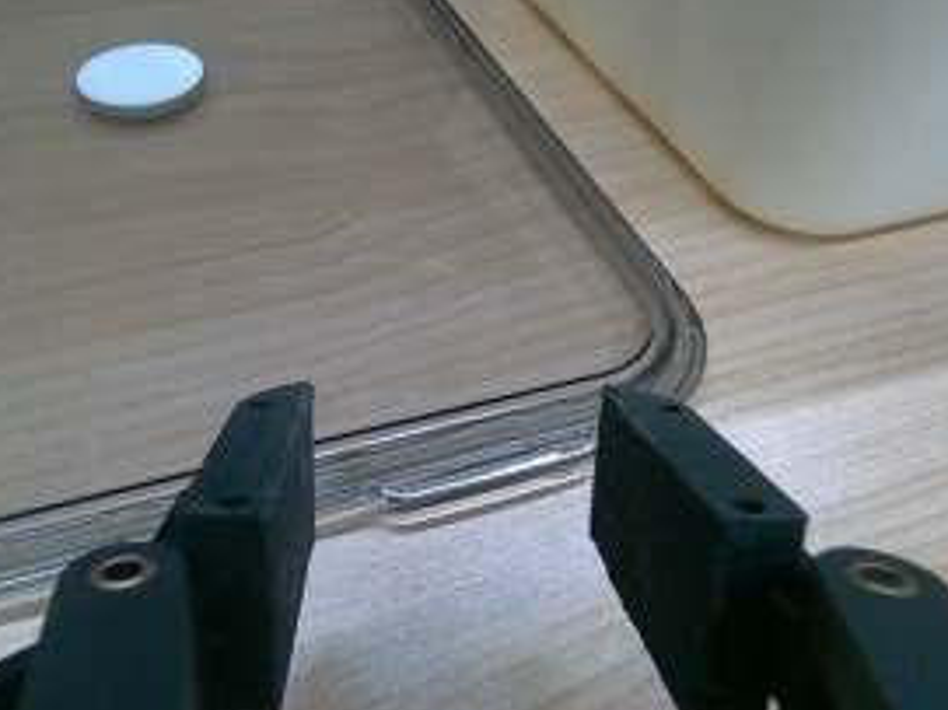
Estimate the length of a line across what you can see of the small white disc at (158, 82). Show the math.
Real span ≈ 3.7 cm
Edge pixels: (75, 82), (204, 82)
Apparent span = 204 - 75 = 129 px
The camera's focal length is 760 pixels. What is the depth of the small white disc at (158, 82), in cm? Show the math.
Distance from the camera = focal length · real span / apparent span = 760 · 3.7 / 129 = 21.8 cm
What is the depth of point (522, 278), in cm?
17.3
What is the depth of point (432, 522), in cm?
13.4
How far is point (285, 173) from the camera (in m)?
0.196
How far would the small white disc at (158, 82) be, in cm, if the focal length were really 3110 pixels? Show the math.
Distance from the camera = focal length · real span / apparent span = 3110 · 3.7 / 129 = 89.2 cm
